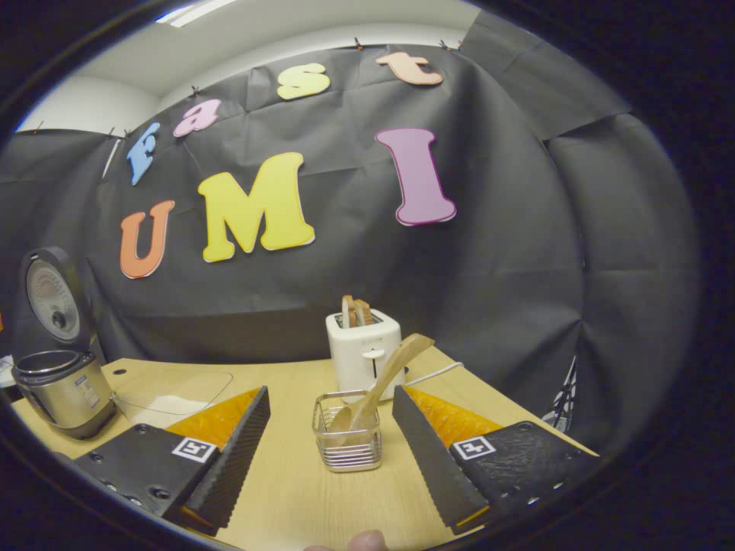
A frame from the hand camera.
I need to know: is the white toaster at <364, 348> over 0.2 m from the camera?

Yes.

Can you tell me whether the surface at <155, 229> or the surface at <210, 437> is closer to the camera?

surface at <210, 437>

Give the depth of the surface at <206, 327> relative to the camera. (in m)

0.656

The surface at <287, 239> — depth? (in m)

0.654

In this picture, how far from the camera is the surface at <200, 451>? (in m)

0.051

